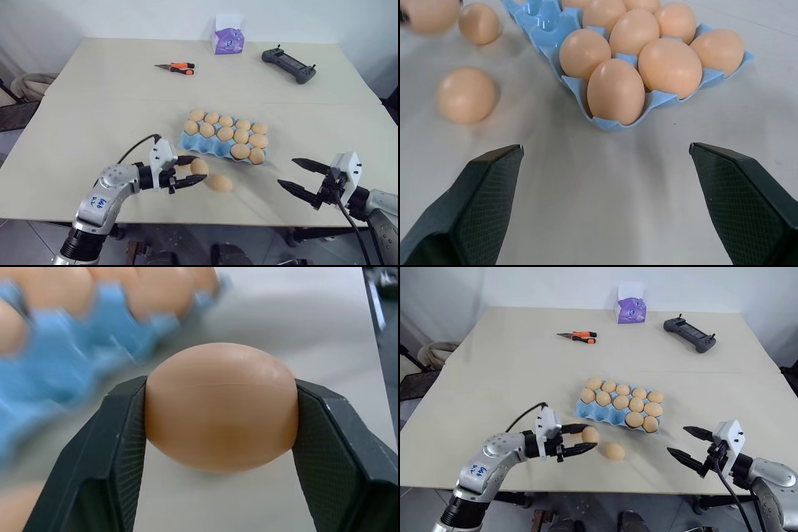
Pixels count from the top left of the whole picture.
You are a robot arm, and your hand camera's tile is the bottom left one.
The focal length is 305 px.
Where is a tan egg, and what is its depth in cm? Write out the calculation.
Pixel: (219, 404)
Endpoints: (145, 407), (298, 407)
Apparent size = 298 - 145 = 153 px
Physical size ≈ 4.5 cm
Distance = focal length · physical size / apparent size = 305 · 4.5 / 153 = 9.0 cm
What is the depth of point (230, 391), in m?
0.083
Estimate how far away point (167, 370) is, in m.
0.091
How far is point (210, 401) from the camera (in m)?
0.083
